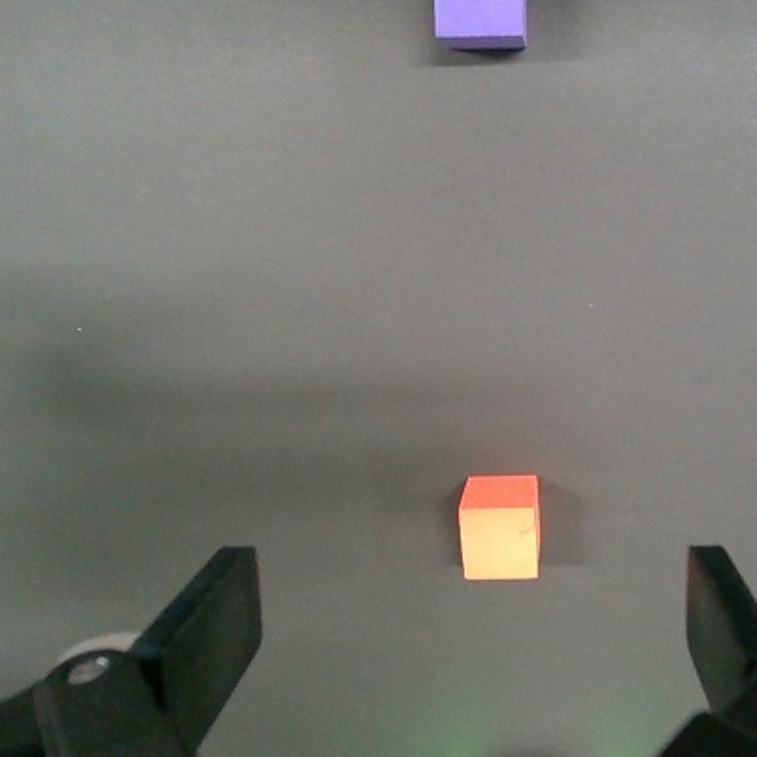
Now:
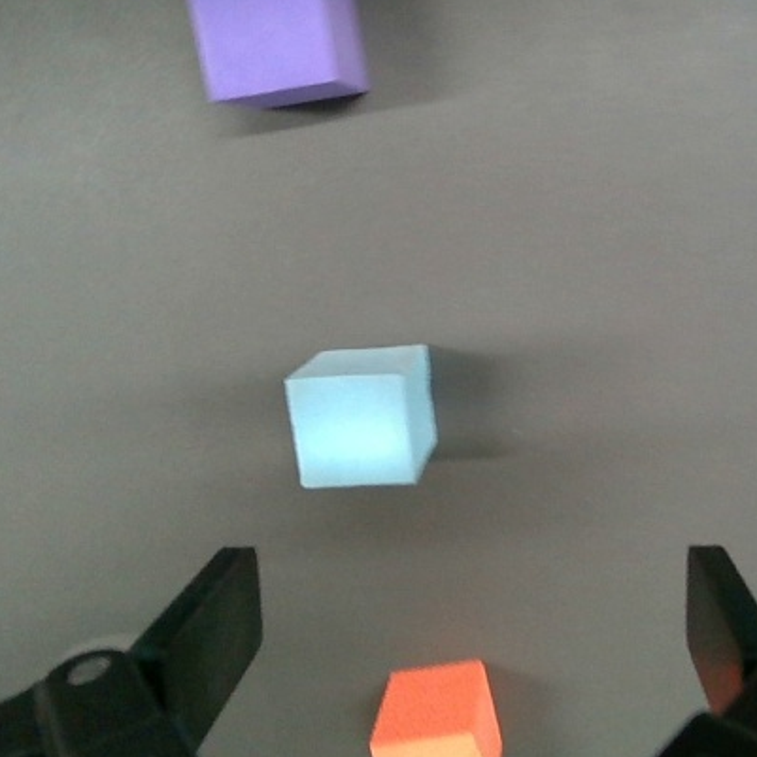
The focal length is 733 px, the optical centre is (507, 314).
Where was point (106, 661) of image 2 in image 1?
on the gripper
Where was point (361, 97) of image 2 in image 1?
[522, 50]
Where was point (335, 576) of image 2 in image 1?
[439, 397]
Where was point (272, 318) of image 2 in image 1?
[429, 199]
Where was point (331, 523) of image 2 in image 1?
[444, 357]
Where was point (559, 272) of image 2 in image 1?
[639, 195]
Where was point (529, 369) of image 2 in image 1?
[606, 261]
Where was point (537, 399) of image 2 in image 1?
[608, 283]
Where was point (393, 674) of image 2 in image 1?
[469, 477]
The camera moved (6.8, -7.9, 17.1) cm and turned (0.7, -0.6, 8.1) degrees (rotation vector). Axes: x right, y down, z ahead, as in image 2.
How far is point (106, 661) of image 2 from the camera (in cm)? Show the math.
Same point in image 1: it moves with the camera, so can't triangulate
Depth by eye ≈ 10.8 cm
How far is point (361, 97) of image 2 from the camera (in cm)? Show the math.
Same point in image 1: (522, 50)
Lens distortion: small
Without the rotation = (522, 50) rotated by (-0.7, 0.6, -8.1) degrees = (493, 60)
Shift in x = 493 − 361 = 132 px
Pixels from centre = 493 − 507 = -14 px
Depth = (focal length × move right − pixels from centre × move ahead) / shift = (733 × 6.8 − (-14) × 17.1) / 132 = (4984.4 − (-239.4)) / 132 = 5223.8 / 132 = 39.6 cm
